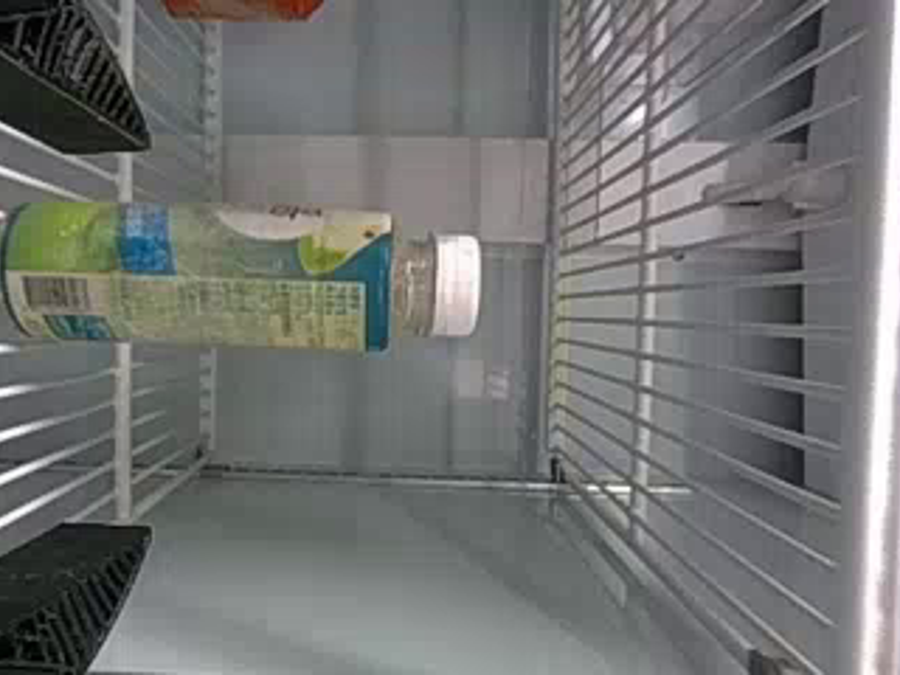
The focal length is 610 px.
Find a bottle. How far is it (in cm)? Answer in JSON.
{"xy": [220, 274], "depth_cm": 21.8}
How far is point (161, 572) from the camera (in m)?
0.302
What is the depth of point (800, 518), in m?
0.411
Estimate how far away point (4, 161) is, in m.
0.503
